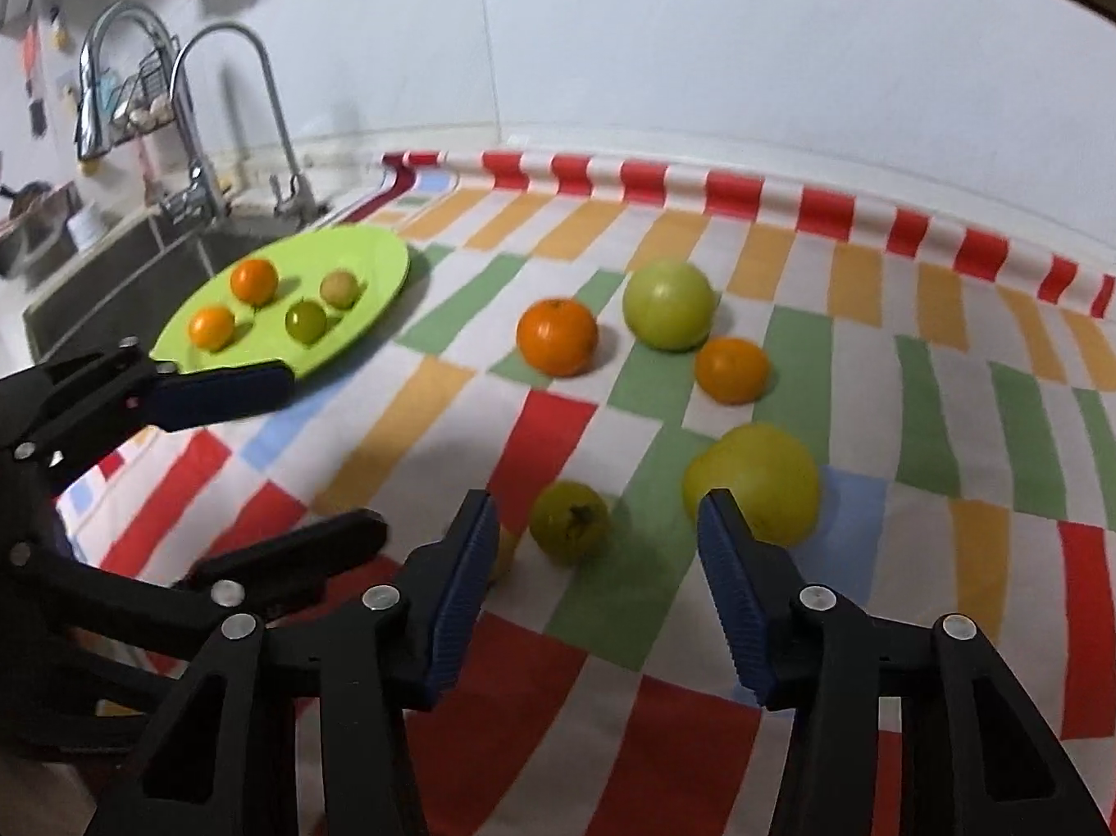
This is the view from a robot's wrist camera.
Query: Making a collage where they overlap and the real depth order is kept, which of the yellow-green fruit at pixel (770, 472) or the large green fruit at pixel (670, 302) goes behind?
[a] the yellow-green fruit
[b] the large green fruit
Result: [b]
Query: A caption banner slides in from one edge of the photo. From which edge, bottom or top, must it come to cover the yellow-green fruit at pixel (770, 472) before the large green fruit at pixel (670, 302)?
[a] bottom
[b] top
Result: [a]
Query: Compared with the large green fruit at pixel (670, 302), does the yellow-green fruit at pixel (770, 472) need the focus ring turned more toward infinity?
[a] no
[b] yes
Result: [a]
